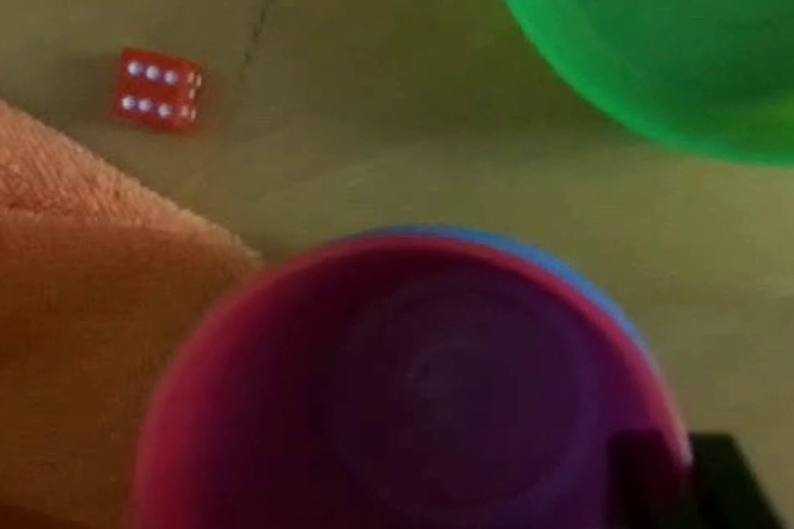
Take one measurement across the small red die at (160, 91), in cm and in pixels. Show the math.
Real span ≈ 1.7 cm
Edges: (118, 85), (199, 98)
Apparent span = sqrt((199 - 118)^2 + (98 - 85)^2) = 82 px
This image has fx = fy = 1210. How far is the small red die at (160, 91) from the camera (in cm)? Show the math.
Distance = focal length * real span / apparent span = 1210 * 1.7 / 82 = 25.1 cm
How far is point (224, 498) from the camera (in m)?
0.192
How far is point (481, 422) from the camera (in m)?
0.216
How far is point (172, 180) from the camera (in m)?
0.274
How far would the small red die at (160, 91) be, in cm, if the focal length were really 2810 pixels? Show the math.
Distance = focal length * real span / apparent span = 2810 * 1.7 / 82 = 58.3 cm
